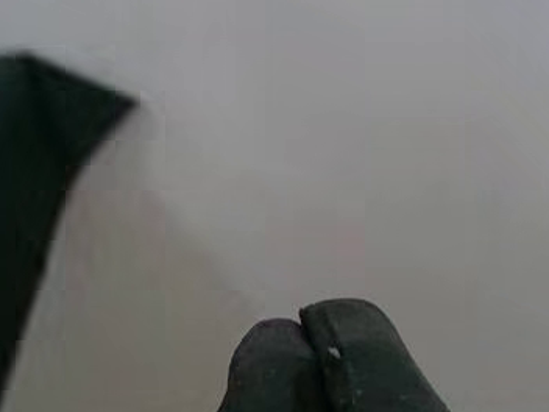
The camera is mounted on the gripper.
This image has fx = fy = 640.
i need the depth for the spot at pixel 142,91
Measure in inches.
21.6 in

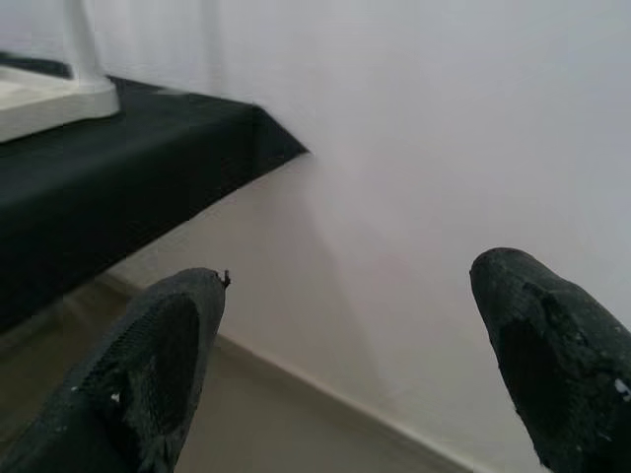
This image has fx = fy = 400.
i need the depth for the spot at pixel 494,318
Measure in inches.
3.4 in

